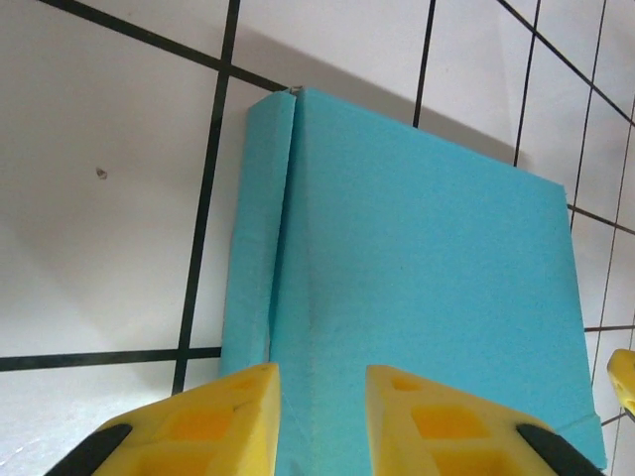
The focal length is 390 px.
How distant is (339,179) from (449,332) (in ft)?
0.229

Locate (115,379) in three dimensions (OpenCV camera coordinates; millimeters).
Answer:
(-63, 44, 123)

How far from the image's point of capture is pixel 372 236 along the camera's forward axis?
128 mm

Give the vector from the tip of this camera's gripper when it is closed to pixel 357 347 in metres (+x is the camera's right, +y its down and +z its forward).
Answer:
(0.011, -0.002, 0.024)

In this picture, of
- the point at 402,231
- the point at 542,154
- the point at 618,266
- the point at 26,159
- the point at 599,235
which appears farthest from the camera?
the point at 618,266

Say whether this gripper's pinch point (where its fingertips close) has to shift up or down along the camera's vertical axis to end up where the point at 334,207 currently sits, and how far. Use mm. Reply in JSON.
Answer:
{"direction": "up", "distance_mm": 44}

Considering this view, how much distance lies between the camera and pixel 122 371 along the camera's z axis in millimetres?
124

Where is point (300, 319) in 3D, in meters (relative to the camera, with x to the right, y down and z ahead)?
(-0.004, 0.023, 0.113)

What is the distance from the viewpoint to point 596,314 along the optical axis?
36.3 cm

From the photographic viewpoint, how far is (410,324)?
132 millimetres

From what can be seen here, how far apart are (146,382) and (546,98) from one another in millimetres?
296

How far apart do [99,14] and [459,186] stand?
0.139m

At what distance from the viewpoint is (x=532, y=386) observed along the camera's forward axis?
172 mm

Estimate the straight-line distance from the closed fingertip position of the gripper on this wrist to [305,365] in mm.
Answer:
17

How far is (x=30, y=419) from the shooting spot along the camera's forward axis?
11.1 centimetres

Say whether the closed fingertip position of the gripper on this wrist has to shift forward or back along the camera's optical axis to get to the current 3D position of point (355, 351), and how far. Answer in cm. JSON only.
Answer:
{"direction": "forward", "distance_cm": 2.4}

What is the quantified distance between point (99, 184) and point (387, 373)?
9.7 centimetres

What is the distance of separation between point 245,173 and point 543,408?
165 mm

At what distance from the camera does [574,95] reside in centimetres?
29.6

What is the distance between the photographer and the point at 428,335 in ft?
0.447

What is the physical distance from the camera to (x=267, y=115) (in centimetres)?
12.9

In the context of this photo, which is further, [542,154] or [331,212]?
[542,154]

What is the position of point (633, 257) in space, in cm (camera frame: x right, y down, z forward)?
(33.7, 1.8, 41.2)

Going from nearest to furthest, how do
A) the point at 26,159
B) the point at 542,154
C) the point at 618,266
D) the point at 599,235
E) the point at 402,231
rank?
1. the point at 26,159
2. the point at 402,231
3. the point at 542,154
4. the point at 599,235
5. the point at 618,266

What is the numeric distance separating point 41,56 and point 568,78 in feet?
1.066

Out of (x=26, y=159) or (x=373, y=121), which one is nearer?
(x=26, y=159)
